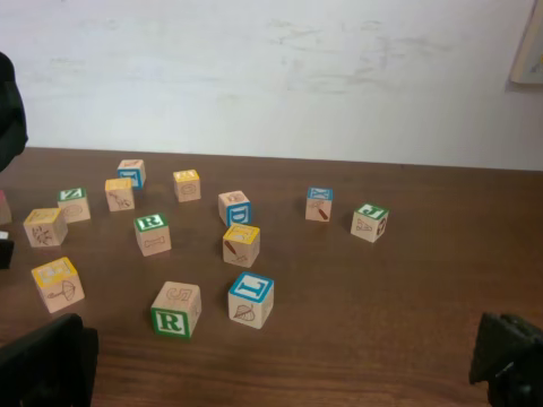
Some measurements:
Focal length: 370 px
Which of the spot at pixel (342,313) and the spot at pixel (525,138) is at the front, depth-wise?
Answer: The spot at pixel (342,313)
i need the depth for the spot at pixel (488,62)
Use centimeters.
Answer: Approximately 53.7 cm
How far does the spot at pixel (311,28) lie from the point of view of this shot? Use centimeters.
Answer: Approximately 52.5 cm
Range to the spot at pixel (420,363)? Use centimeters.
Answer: Approximately 28.6 cm
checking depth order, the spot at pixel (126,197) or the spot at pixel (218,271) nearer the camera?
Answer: The spot at pixel (218,271)
